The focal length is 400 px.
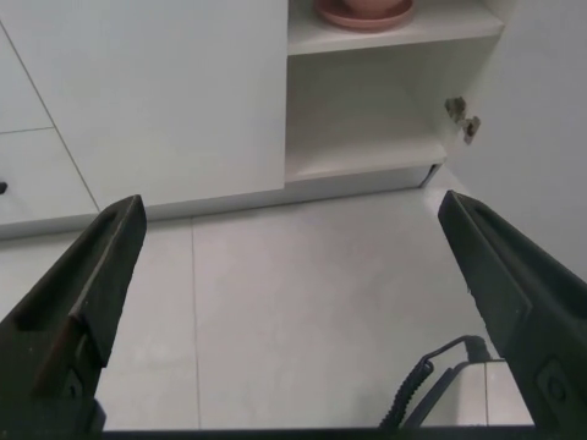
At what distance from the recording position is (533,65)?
0.669m

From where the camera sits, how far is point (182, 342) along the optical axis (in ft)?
2.446

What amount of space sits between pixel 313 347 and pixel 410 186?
0.496 meters

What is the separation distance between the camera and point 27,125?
2.017 feet

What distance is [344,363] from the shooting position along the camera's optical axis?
29.21 inches

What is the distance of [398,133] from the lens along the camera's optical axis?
0.975 metres

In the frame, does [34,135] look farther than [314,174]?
No

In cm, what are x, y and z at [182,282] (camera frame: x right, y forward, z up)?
(-23.6, 82.6, -13.3)

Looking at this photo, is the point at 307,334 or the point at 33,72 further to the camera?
the point at 307,334

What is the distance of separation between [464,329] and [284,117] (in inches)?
21.22

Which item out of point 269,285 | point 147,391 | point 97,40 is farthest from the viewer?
point 269,285

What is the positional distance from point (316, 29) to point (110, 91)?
13.83 inches

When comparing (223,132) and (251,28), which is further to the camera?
(223,132)

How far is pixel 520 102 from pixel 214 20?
20.80 inches

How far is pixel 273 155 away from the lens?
0.783m

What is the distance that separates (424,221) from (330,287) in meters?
0.302

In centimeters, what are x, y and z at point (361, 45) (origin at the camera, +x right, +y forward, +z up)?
(11.0, 66.8, 28.8)

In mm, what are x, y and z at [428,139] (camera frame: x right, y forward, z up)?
(315, 964, 188)

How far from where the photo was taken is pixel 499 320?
0.098 meters

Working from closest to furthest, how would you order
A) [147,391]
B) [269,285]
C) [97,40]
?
[97,40]
[147,391]
[269,285]

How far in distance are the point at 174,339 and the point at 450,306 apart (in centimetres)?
56.1

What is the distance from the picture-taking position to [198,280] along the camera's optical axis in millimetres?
830

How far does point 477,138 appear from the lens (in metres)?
0.818
